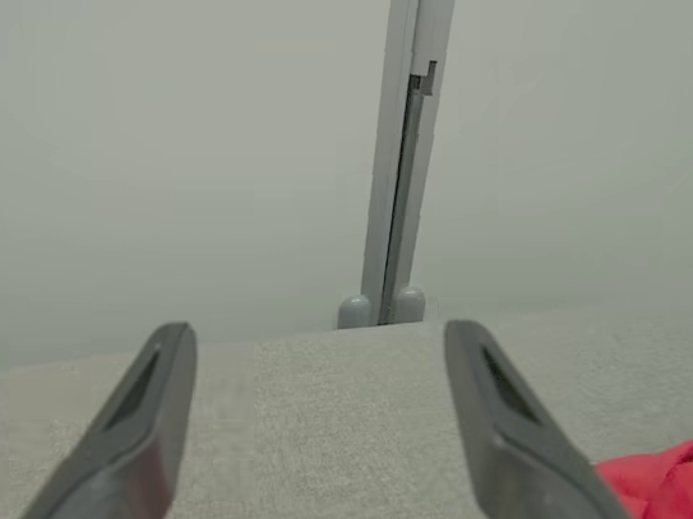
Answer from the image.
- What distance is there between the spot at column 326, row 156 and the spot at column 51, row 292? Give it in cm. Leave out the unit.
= 29.4
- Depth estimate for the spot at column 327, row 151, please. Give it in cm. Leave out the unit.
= 62.4
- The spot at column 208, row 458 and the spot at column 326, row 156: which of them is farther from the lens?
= spot at column 326, row 156
